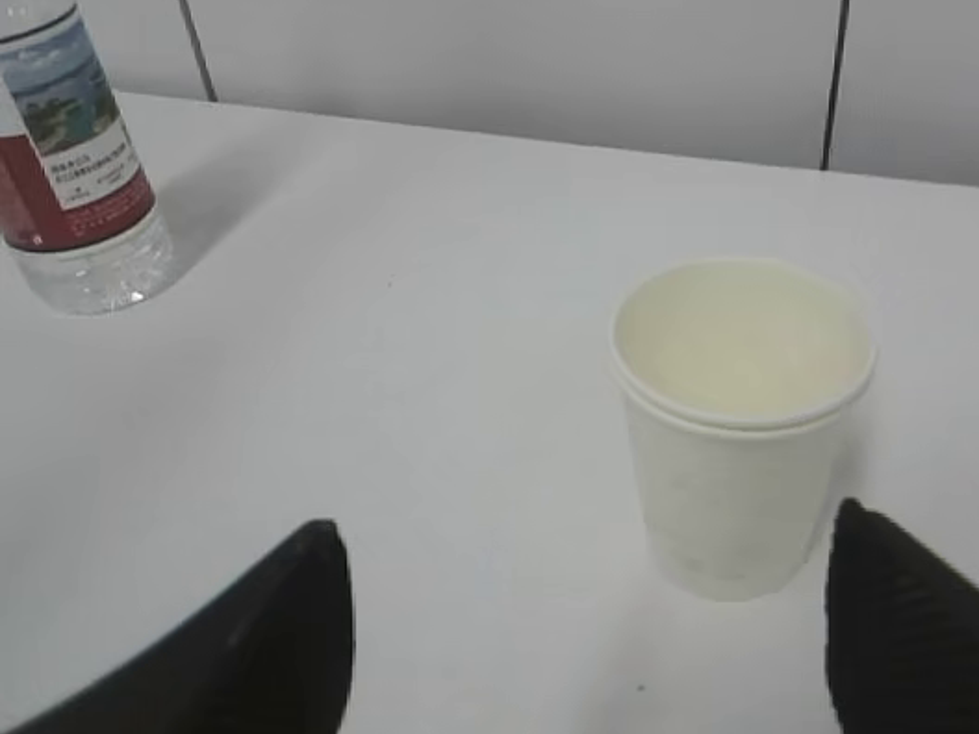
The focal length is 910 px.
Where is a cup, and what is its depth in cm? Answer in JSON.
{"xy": [742, 425], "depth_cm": 22.6}
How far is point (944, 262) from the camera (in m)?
0.427
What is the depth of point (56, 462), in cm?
34.9
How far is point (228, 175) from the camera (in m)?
0.526
